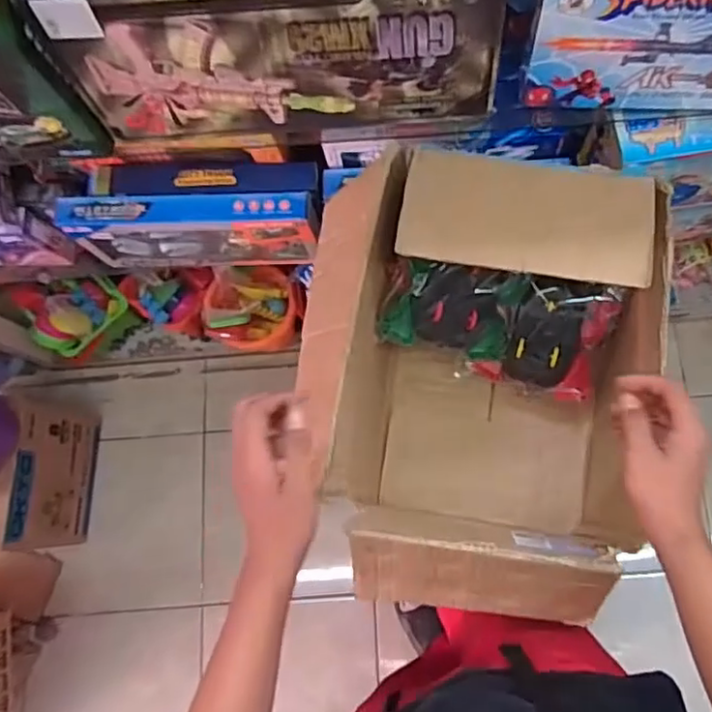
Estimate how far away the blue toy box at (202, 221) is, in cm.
96.8
